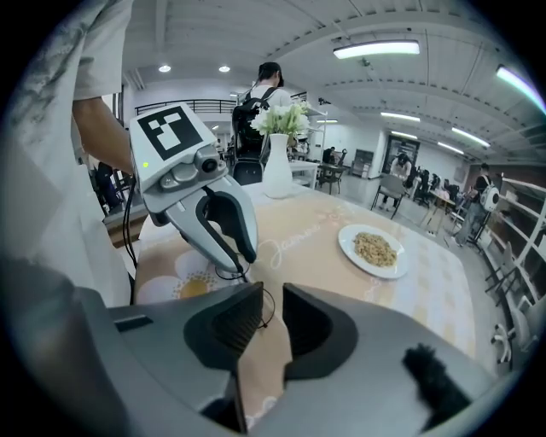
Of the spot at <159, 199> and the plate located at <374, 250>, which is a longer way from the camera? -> The plate located at <374, 250>.
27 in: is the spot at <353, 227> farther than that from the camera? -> No.
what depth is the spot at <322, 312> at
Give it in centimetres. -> 6.0 cm.
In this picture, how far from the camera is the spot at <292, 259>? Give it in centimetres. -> 20.9 cm.
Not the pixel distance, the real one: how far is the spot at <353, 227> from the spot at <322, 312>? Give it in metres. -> 0.269 m.
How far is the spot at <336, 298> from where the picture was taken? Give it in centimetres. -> 7.1 cm.
